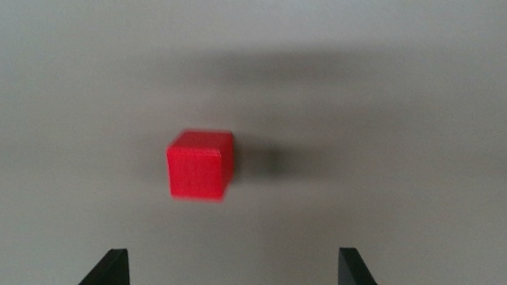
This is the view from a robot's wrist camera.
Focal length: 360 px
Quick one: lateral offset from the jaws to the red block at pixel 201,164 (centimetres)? Looks like 3.6 cm left.
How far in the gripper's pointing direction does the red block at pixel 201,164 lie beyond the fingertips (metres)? About 0.135 m, forward only.
